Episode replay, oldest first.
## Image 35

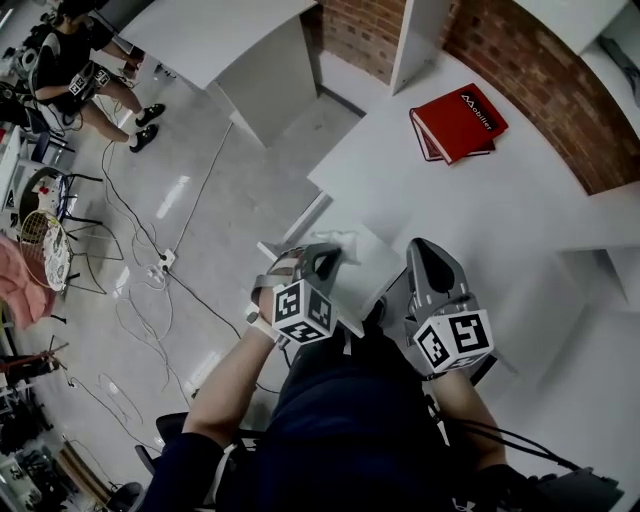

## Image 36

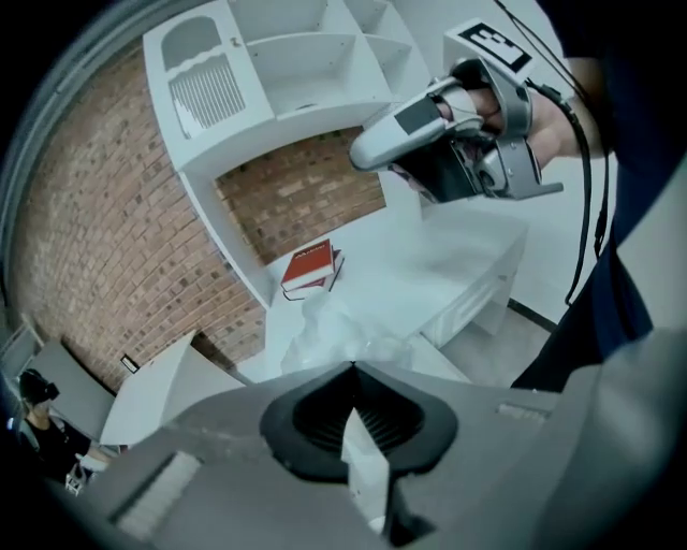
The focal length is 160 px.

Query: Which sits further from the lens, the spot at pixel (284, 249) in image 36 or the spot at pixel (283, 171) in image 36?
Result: That would be the spot at pixel (284, 249) in image 36.
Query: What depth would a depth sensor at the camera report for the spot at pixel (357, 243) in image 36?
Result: Depth: 632 mm.
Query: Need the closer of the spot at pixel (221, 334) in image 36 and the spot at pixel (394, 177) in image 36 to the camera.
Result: Should be the spot at pixel (394, 177) in image 36.
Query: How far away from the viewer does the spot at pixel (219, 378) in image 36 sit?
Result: Roughly 626 mm from the viewpoint.
